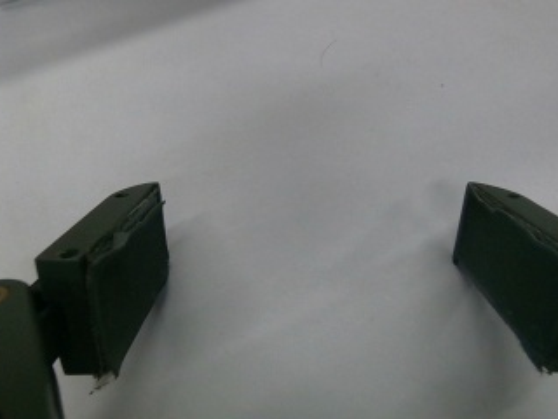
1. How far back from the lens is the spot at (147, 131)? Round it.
Close to 13cm.
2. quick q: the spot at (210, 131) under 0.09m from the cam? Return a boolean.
False
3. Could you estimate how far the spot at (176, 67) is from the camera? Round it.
About 14cm from the camera.
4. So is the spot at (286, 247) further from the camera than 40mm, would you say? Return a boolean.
True
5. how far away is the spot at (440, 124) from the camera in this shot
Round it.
It's about 12cm away.
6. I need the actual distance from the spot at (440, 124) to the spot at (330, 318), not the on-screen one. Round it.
About 7cm apart.
